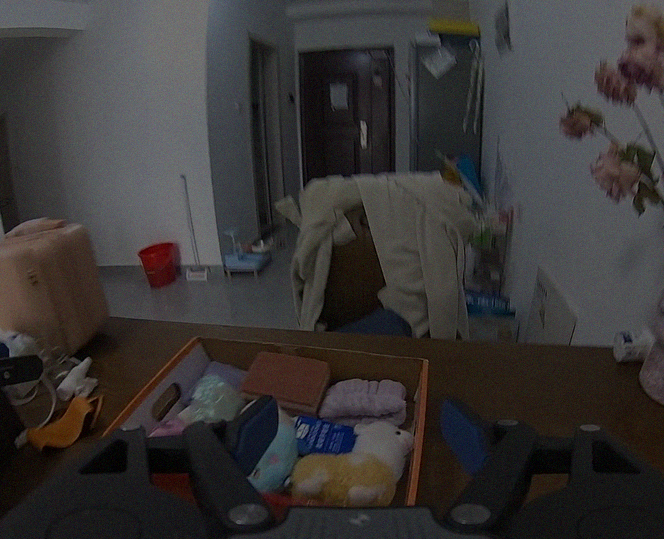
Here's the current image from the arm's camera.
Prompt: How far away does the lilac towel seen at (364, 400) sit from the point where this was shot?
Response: 42.3 centimetres

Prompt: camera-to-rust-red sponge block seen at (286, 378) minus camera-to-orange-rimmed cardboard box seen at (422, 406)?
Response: 8.8 centimetres

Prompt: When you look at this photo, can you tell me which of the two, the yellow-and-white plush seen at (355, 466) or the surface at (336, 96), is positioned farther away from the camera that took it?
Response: the surface at (336, 96)

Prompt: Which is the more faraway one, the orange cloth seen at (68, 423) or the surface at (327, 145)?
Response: the surface at (327, 145)

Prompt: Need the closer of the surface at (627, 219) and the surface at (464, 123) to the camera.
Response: the surface at (627, 219)

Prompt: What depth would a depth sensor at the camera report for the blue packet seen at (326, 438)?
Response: 37.8 centimetres

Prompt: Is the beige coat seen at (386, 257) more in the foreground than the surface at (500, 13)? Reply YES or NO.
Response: YES

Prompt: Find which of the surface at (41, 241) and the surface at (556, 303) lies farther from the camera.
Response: the surface at (556, 303)

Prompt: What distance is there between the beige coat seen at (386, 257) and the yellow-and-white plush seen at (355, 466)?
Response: 80.9 centimetres

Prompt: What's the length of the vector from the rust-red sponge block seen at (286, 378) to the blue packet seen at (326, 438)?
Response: 9.9 centimetres

